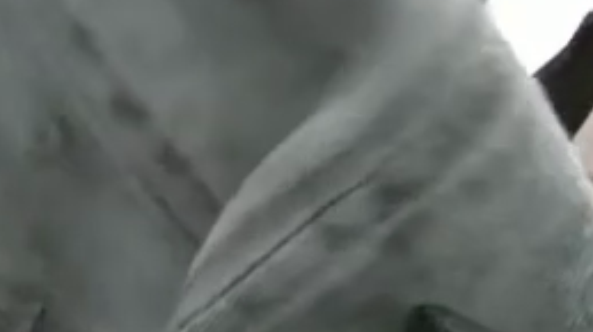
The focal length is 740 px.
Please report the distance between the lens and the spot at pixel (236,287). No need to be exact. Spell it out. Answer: Four inches
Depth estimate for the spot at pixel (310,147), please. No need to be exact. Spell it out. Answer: Four inches
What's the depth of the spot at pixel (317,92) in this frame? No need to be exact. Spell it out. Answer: Four inches
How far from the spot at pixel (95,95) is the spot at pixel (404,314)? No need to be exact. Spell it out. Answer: Two inches
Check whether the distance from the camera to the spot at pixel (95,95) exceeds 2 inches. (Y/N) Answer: Y
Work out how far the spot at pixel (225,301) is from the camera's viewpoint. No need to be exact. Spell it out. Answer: Four inches
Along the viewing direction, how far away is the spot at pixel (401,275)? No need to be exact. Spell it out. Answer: Four inches
